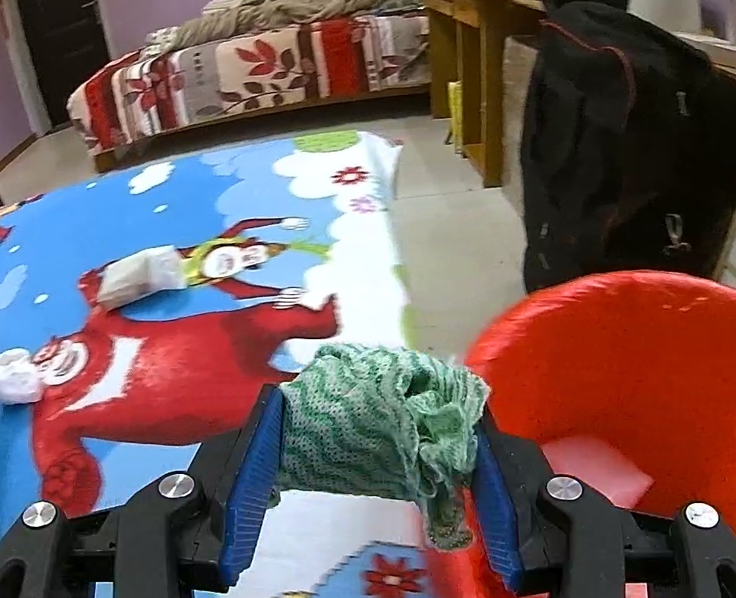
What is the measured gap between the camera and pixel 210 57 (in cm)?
196.1

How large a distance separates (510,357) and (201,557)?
0.606ft

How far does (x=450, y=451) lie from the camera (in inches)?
3.80

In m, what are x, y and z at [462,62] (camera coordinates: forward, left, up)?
(1.568, -0.349, 0.873)

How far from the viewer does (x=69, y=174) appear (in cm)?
246.1

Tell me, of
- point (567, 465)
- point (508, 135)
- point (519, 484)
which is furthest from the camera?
point (508, 135)

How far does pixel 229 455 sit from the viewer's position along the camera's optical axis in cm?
8.7

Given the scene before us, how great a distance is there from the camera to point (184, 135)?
2.449 meters

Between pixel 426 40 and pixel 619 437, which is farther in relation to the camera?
pixel 426 40

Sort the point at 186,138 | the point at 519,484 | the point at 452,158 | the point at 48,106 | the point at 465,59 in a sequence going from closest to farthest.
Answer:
the point at 519,484 < the point at 465,59 < the point at 452,158 < the point at 186,138 < the point at 48,106

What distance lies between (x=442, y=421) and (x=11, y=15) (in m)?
4.729

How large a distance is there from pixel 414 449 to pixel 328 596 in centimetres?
12.0

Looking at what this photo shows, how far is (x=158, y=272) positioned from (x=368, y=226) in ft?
0.563

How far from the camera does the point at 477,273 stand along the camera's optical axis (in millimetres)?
1297

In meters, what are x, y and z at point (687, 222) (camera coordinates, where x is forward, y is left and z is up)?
(0.624, -0.511, 0.118)

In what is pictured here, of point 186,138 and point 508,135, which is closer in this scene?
point 508,135

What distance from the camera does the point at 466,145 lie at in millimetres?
1791

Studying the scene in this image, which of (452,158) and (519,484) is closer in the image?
(519,484)

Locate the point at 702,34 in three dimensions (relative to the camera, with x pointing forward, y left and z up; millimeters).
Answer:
(632, -649, 504)

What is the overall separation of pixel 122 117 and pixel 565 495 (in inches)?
100.73

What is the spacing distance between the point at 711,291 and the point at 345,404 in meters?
0.247

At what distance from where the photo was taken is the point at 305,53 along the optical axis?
6.605 ft

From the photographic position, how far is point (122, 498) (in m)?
0.209
